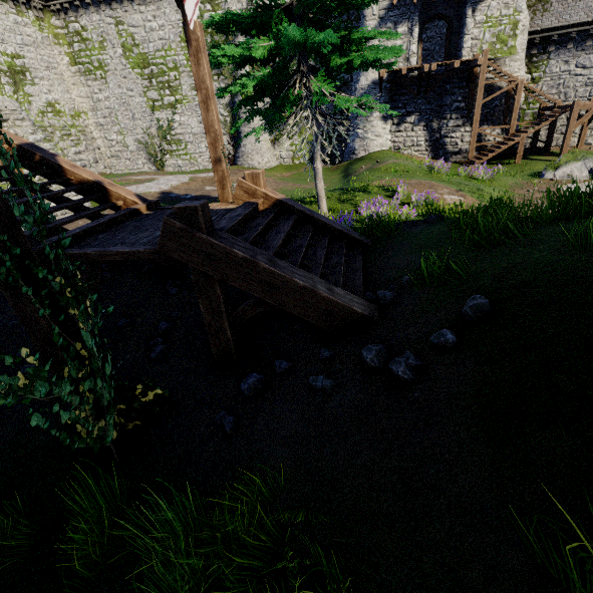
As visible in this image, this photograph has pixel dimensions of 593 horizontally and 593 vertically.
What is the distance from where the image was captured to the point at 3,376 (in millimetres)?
2755

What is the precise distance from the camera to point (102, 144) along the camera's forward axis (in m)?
30.9

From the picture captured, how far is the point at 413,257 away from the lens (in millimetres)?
5559

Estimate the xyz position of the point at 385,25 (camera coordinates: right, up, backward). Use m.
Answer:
(5.90, 17.83, -20.85)

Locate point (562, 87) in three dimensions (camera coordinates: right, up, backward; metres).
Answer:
(18.80, 14.77, -22.21)

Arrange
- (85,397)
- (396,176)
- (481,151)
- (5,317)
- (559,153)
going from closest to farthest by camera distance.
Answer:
(85,397) < (5,317) < (396,176) < (559,153) < (481,151)

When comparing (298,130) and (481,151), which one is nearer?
(298,130)

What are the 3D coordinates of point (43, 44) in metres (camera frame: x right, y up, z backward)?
(-20.22, 20.24, -25.99)

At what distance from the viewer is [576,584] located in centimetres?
144

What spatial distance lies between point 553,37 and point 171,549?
106 feet

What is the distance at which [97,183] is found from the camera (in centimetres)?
733

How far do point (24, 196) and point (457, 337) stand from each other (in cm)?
1175

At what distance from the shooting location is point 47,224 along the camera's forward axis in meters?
5.87

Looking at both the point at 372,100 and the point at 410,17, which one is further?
the point at 410,17

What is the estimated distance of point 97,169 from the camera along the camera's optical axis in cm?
3004

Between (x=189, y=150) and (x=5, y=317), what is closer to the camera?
(x=5, y=317)

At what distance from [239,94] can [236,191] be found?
79.6ft

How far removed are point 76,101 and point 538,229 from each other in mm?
37287

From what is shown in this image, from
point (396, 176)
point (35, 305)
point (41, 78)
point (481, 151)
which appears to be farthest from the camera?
point (41, 78)

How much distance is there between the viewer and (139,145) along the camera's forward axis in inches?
1195

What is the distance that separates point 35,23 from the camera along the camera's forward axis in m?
25.3

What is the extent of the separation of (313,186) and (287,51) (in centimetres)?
1418

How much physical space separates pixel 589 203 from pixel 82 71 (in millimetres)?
37385
